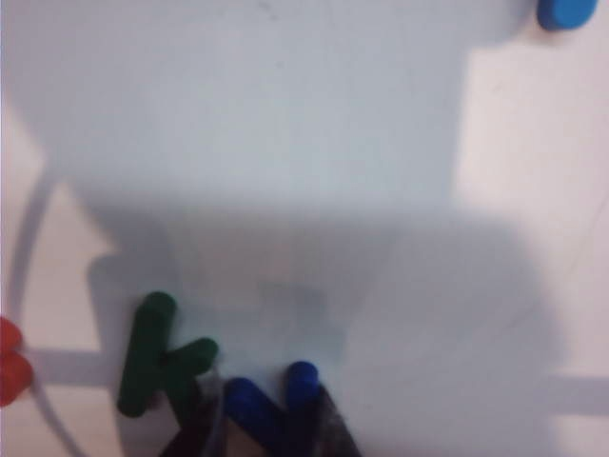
Is the camera closer to pixel [24, 373] than to pixel [559, 170]? no
Can you tell if pixel [98, 76] is more than 170 mm away from the camera? no
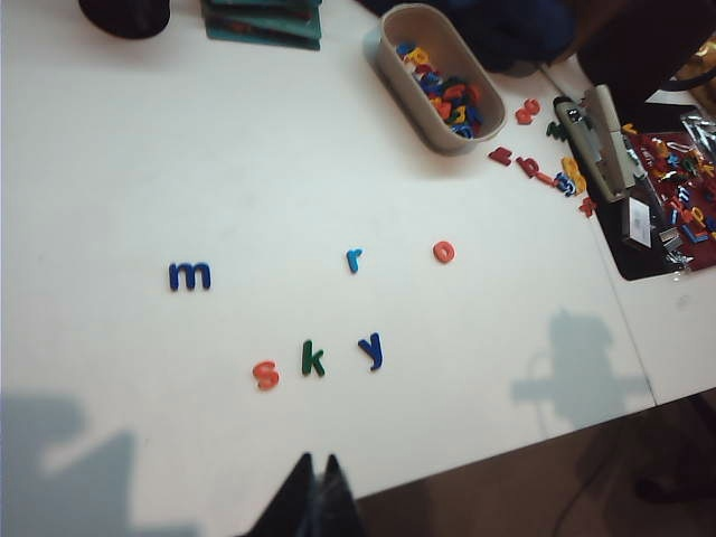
Is the camera closer to pixel [503, 83] than to pixel [84, 137]? no
Can you tell if pixel [3, 404] is more than 800 mm away from the camera? no
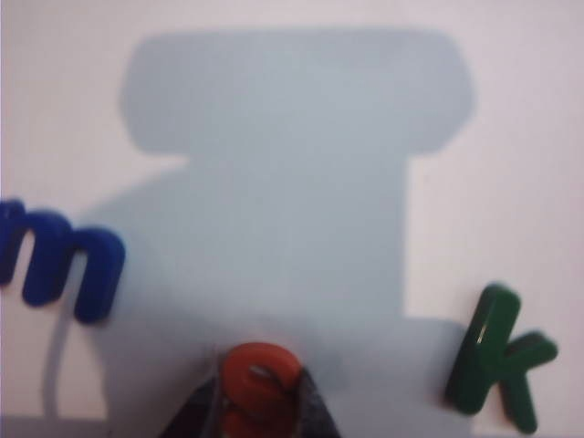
Can you tell if pixel [550, 352] is more than 45 mm away from the camera? yes
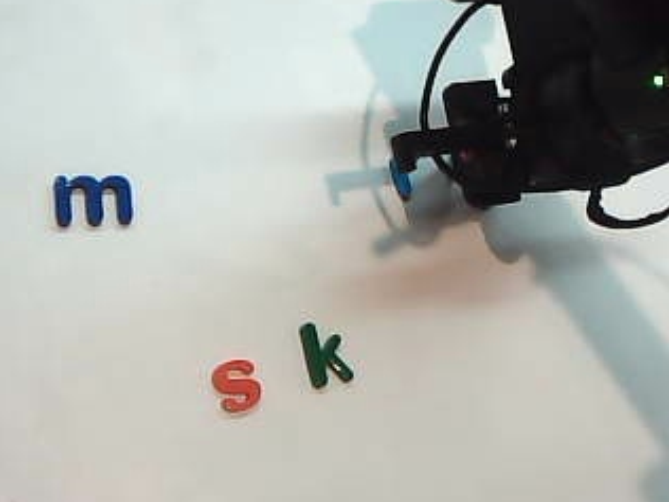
Can you tell if pixel [214, 433] is more than 600 mm away from the camera? no
